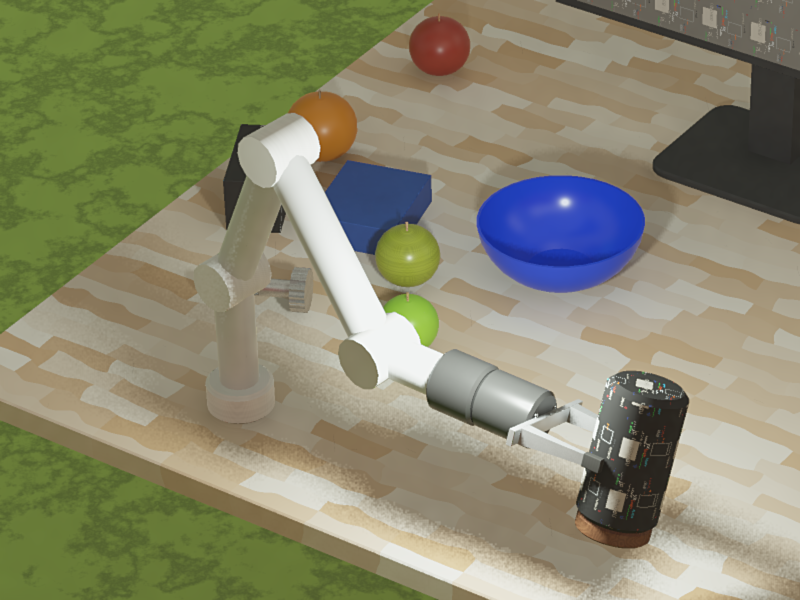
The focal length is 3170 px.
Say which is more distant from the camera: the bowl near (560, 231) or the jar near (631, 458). bowl
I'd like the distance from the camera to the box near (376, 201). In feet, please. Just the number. 11.4
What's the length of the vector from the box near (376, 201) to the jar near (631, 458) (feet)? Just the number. 2.5
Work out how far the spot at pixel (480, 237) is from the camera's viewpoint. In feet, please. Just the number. 11.1
